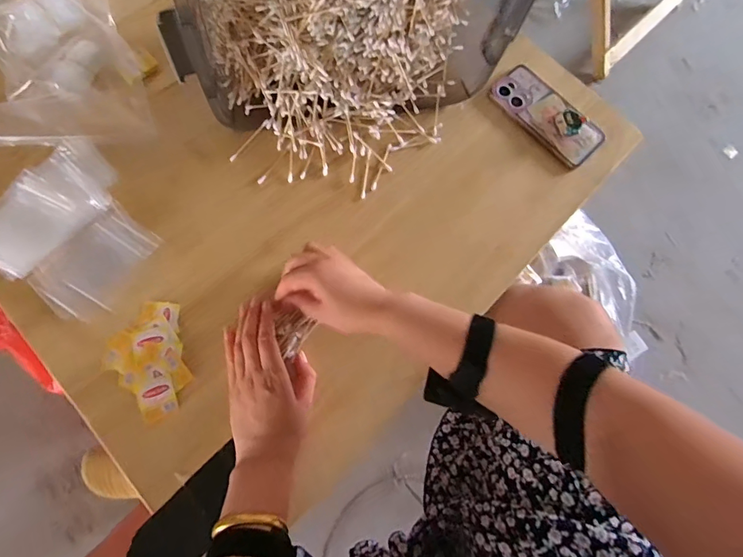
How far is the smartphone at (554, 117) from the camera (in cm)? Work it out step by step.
Edge pixels: (501, 76), (591, 155)
True span parallel to the image plane ≈ 16.9 cm
Span in the image = sqrt((591 - 501)^2 + (155 - 76)^2) = 120 px
Focal length ≈ 430 px
Depth = focal length * true span / span in the image = 430 * 16.9 / 120 = 60.6 cm
